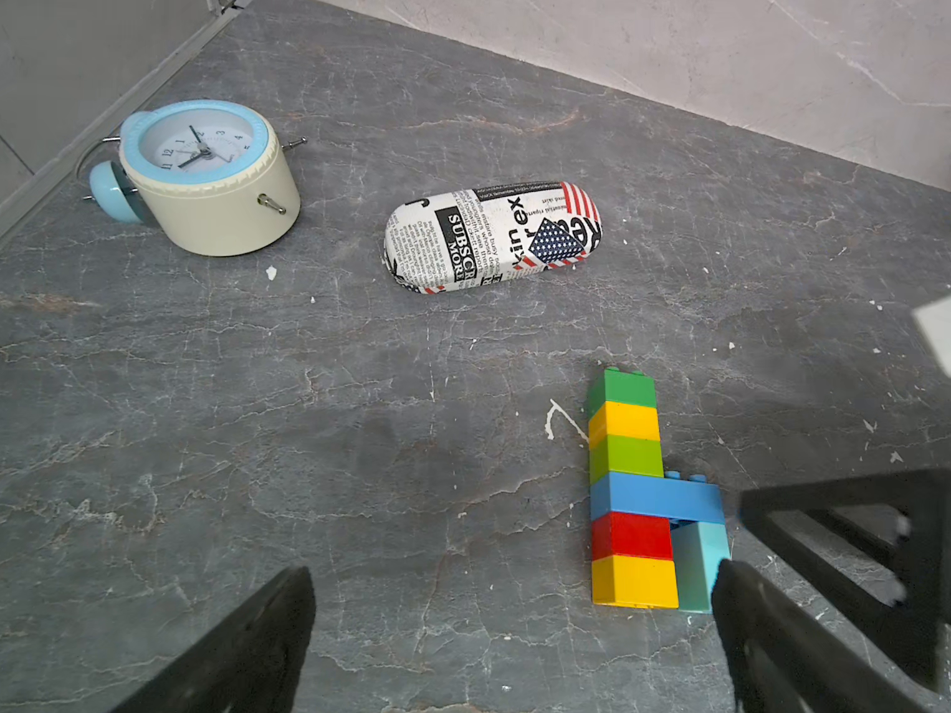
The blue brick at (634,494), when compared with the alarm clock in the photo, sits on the right.
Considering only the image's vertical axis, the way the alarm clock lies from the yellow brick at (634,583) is up.
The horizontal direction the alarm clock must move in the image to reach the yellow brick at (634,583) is right.
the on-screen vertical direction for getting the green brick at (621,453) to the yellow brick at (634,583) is down
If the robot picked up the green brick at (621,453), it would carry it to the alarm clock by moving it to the left in the frame.
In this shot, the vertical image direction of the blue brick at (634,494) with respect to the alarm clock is down.
